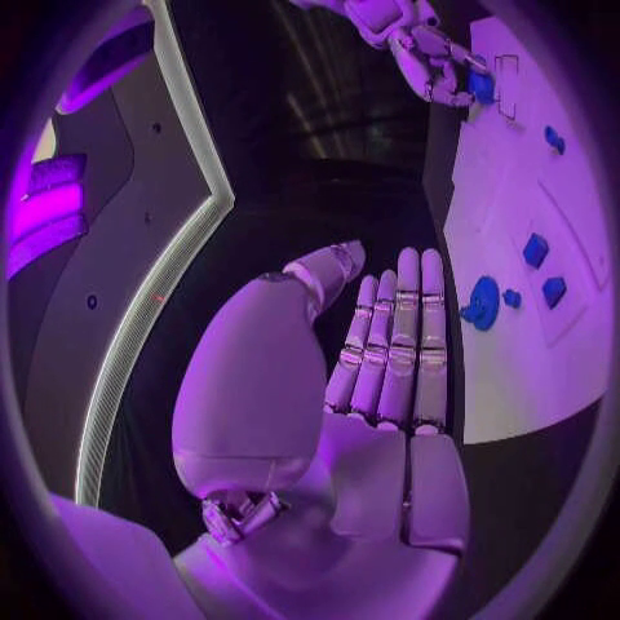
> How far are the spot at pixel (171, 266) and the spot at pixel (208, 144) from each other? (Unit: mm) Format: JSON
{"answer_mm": 1010}
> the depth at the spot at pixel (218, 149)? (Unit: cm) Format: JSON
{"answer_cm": 134.2}
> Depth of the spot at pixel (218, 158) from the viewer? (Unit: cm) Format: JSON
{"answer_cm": 136.1}
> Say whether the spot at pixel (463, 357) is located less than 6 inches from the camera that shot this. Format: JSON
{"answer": false}
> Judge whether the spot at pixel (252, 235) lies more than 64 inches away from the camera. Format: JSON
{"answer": false}
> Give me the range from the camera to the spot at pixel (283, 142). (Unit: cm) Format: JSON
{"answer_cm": 119.1}
